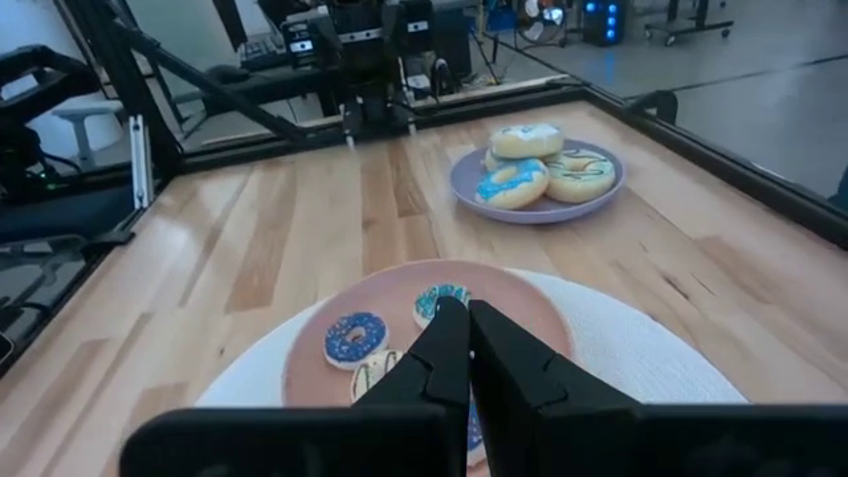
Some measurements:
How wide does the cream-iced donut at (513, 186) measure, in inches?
approximately 2.8 in
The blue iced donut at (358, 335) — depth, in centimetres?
approximately 32.2 cm
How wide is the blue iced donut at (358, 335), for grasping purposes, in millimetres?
approximately 48 mm
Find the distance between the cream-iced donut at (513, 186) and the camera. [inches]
approximately 16.9 in
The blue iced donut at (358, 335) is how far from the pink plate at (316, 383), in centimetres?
approximately 4.5 cm
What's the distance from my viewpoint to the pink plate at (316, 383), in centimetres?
approximately 29.7 cm
